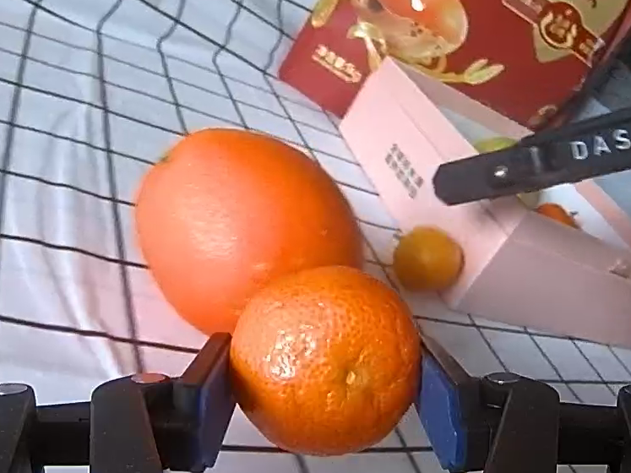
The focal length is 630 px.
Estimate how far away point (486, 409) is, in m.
0.104
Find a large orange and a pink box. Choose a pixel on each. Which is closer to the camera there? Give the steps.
Large orange: pixel (231, 209), depth ≈ 18.0 cm
Pink box: pixel (602, 281), depth ≈ 34.8 cm
Compare the depths: 18.0 < 34.8
Closer: large orange
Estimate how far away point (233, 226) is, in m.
0.179
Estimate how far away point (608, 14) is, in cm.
49.2
